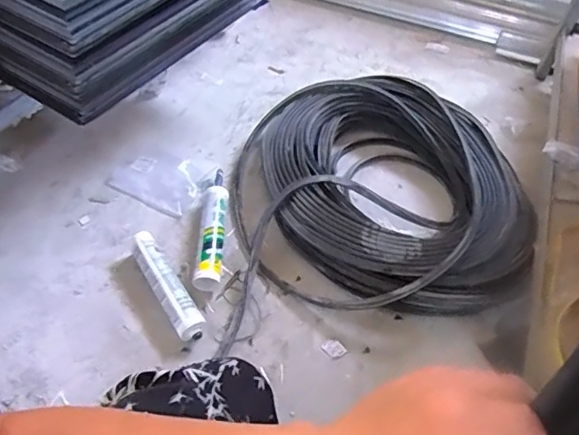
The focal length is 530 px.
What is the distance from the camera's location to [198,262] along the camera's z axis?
0.982 metres

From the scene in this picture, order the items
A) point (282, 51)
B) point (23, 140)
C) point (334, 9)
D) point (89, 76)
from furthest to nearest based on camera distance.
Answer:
point (334, 9) > point (282, 51) > point (23, 140) > point (89, 76)

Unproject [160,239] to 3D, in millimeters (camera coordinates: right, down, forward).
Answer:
(-253, 43, 1034)

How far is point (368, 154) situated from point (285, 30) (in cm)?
53.3

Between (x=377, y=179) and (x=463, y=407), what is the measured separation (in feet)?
3.116

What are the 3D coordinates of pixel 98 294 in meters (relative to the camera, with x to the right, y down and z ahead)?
(-0.349, 0.141, 0.968)

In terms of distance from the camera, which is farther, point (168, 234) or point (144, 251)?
point (168, 234)

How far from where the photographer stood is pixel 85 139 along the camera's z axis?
48.21 inches

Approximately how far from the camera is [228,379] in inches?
23.47

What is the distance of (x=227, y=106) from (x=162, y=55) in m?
0.320

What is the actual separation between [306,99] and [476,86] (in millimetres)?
532

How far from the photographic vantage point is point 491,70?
4.904 ft

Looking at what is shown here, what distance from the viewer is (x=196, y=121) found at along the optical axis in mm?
1267

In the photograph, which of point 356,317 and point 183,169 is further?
point 183,169

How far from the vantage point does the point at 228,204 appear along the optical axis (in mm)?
1074

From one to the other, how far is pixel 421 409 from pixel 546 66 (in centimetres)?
142.6

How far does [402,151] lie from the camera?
1213 millimetres

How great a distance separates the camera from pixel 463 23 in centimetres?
163.8

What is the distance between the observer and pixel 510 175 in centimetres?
114.3

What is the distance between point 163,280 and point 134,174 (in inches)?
12.65

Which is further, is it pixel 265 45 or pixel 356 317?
pixel 265 45

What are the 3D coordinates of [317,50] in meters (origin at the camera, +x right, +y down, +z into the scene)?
(0.079, -0.470, 1.487)

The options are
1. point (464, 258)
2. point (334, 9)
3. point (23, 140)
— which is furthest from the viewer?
point (334, 9)
